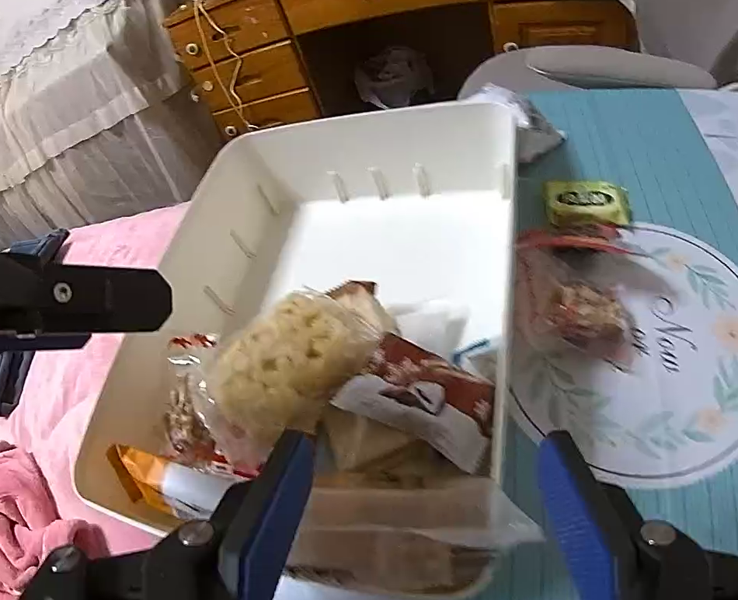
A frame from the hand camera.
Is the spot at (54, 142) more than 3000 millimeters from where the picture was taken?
no
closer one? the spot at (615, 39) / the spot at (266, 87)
The spot at (615, 39) is closer to the camera.
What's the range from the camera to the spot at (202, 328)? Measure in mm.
Its depth is about 365 millimeters.
